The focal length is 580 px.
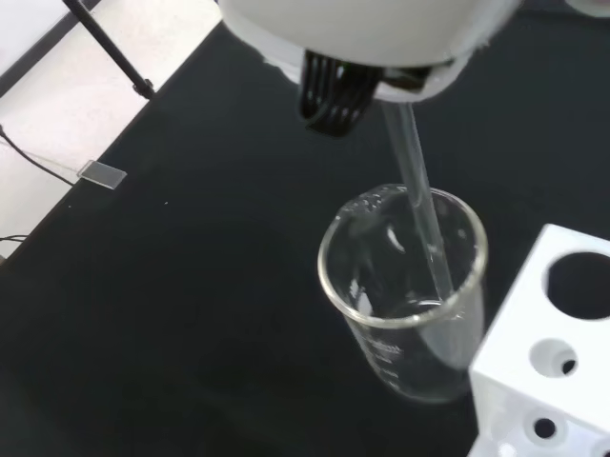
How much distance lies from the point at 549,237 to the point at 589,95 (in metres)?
0.195

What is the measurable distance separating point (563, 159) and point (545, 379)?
197 mm

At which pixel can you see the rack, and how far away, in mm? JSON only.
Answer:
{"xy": [548, 353], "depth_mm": 209}

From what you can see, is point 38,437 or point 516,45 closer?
point 38,437

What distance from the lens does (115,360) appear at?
1.203 ft

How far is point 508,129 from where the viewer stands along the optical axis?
0.382 m

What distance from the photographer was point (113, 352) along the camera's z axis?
371 millimetres

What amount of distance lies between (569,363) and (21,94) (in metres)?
2.244

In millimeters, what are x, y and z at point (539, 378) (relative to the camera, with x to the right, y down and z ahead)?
(79, 51, 200)

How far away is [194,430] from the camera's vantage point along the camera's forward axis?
323mm

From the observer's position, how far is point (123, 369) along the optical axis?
0.361 m

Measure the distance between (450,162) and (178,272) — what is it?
0.195m

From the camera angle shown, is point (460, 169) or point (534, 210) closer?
point (534, 210)

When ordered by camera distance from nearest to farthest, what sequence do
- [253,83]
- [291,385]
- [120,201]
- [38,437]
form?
[291,385], [38,437], [120,201], [253,83]

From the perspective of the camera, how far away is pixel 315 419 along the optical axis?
307mm

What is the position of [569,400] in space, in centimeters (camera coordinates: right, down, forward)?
(8.6, 5.7, 19.4)

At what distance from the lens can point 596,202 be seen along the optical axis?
0.333 metres

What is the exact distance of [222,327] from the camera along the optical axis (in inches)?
14.08
